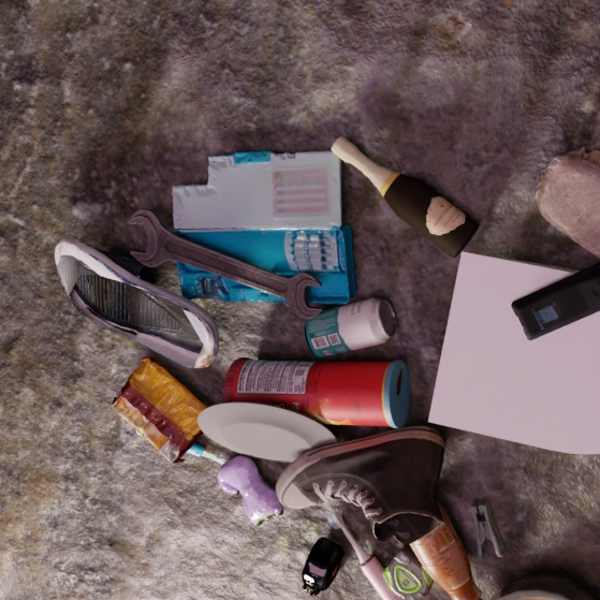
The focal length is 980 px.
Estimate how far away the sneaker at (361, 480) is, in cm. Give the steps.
Opposite edges: (275, 486), (437, 485)
Actual size across the line of sight ~ 19.8 cm
Apparent size = sqrt((437 - 275)**2 + (486 - 485)**2) = 162 px
Depth = focal length * actual size / apparent size = 980 * 19.8 / 162 = 119.8 cm
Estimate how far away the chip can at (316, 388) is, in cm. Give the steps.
Opposite edges: (224, 391), (410, 394)
Actual size across the line of sight ~ 22.8 cm
Apparent size = sqrt((410 - 224)**2 + (394 - 391)**2) = 186 px
Depth = focal length * actual size / apparent size = 980 * 22.8 / 186 = 120.1 cm
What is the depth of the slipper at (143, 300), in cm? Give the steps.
Opposite edges: (54, 260), (218, 349)
Actual size across the line of sight ~ 23.9 cm
Apparent size = sqrt((218 - 54)**2 + (349 - 260)**2) = 187 px
Depth = focal length * actual size / apparent size = 980 * 23.9 / 187 = 125.3 cm
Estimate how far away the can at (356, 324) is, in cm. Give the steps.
Opposite edges: (305, 338), (396, 317)
Actual size across the line of sight ~ 11.1 cm
Apparent size = sqrt((396 - 305)**2 + (338 - 317)**2) = 93 px
Depth = focal length * actual size / apparent size = 980 * 11.1 / 93 = 117.0 cm
